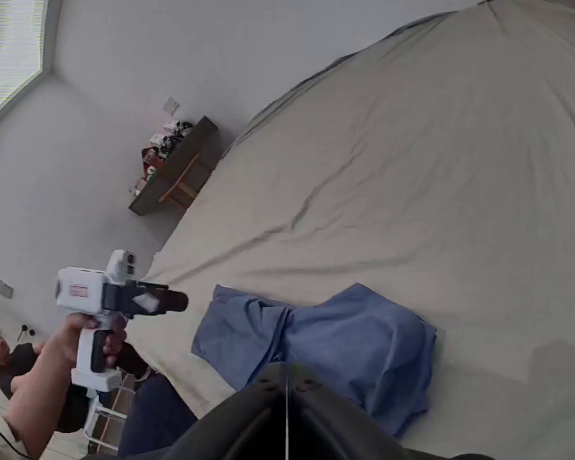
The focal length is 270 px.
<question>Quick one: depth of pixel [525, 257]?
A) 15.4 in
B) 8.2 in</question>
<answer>B</answer>
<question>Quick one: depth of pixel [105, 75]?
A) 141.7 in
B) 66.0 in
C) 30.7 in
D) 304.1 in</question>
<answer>B</answer>
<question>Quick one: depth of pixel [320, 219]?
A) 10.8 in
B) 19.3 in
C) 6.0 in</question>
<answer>B</answer>
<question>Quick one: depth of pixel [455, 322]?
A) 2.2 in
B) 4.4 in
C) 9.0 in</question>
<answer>C</answer>
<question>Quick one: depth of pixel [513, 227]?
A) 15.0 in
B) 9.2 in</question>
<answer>B</answer>
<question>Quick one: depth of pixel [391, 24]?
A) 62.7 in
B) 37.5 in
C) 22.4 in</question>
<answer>B</answer>
